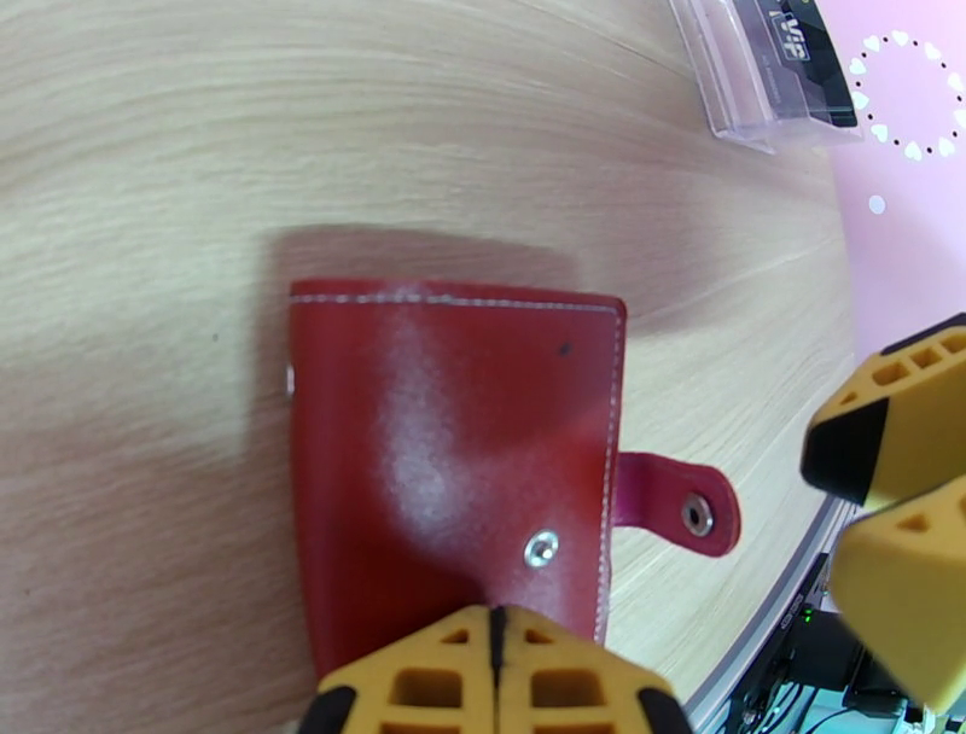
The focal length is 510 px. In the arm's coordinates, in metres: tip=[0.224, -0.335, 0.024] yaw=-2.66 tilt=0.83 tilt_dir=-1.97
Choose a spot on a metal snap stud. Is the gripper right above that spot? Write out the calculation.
Metal snap stud: pixel (541, 548)
Going straight down, the gripper lands at: (442, 597)
Error right in the image ≈ 0.013 m
Error up in the image ≈ 0.014 m
Image right, in the arm's axes = (cos(yaw), sin(yaw)) = (cos(-2.66), sin(-2.66)) = (-0.886, -0.463)
Image up, in the arm's axes = (-sin(yaw), cos(yaw)) = (0.463, -0.886)
Move = error right · image right + error up · image up = 0.013 · (-0.886, -0.463) + 0.014 · (0.463, -0.886) = (-0.005, -0.018) m
Target = tip + move = (0.224, -0.335) + (-0.005, -0.018) = (0.219, -0.353) m
Length of the move = √((-0.005)² + (-0.018)²) = 0.019 m
Lined up (within 0.02 m)? 0.019 < 0.02, so yes
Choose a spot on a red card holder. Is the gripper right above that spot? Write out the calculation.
Red card holder: pixel (458, 406)
Going straight down, the gripper lands at: (442, 597)
Error right in the image ≈ -0.009 m, after correcting for the viewing angle (in raw pixels, the point is right of the landing spot)
Error up in the image ≈ 0.043 m
Image right, in the arm's axes = (cos(yaw), sin(yaw)) = (cos(-2.66), sin(-2.66)) = (-0.886, -0.463)
Image up, in the arm's axes = (-sin(yaw), cos(yaw)) = (0.463, -0.886)
Move = error right · image right + error up · image up = -0.009 · (-0.886, -0.463) + 0.043 · (0.463, -0.886) = (0.028, -0.034) m
Target = tip + move = (0.224, -0.335) + (0.028, -0.034) = (0.252, -0.369) m
Length of the move = √(0.028² + (-0.034)²) = 0.044 m
Lined up (within 0.02 m)? 0.044 ≥ 0.02, so no
